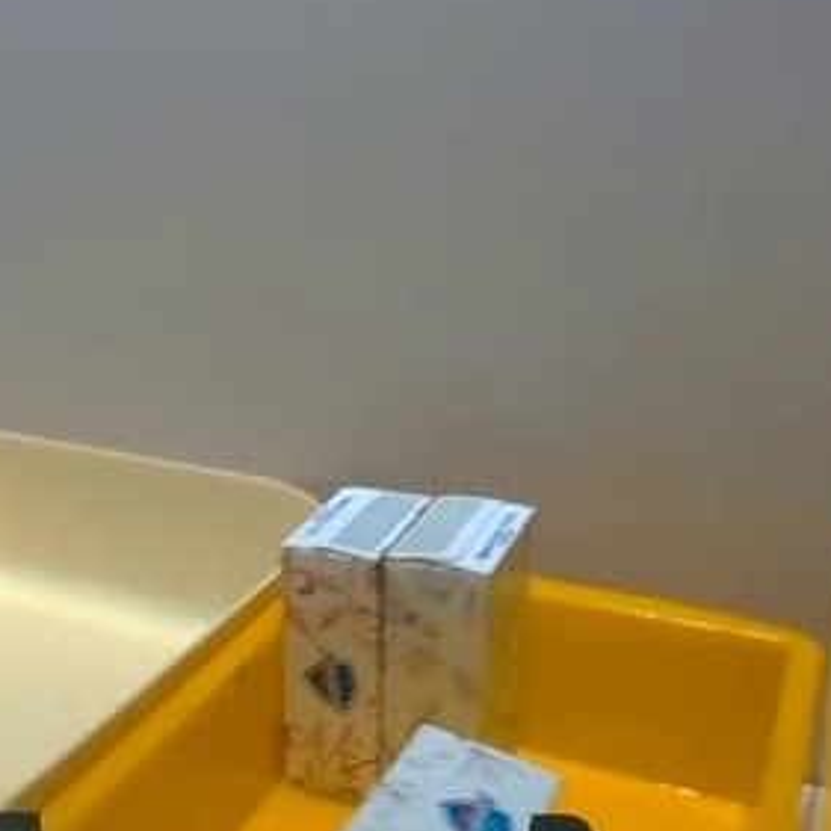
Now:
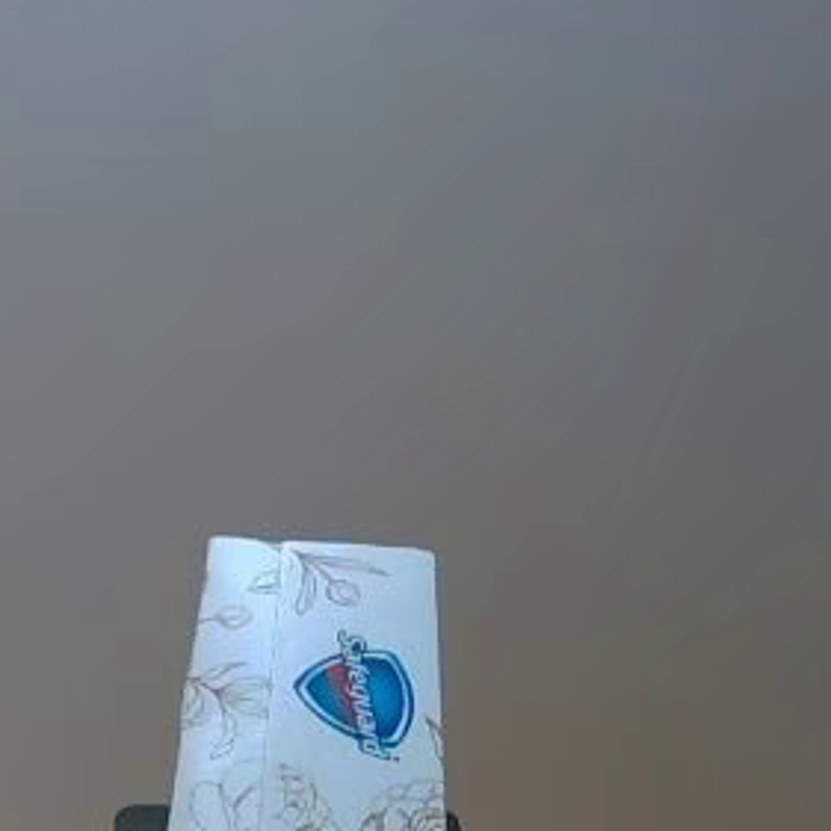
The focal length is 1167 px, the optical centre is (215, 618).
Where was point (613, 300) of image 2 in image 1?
out of view
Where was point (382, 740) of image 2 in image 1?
moved
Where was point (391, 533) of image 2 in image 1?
out of view
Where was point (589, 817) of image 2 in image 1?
out of view
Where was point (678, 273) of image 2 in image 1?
out of view
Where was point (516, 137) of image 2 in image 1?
out of view
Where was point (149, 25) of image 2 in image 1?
out of view
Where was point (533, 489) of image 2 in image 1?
out of view
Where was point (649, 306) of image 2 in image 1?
out of view
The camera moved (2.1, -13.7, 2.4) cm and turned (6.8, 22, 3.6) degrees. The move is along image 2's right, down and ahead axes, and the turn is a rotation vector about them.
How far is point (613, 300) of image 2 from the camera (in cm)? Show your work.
In image 1: out of view, so can't triangulate
Depth by eye ≈ 33.2 cm
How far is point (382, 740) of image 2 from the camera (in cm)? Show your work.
In image 1: it moved, so can't triangulate
Depth by eye ≈ 15.8 cm
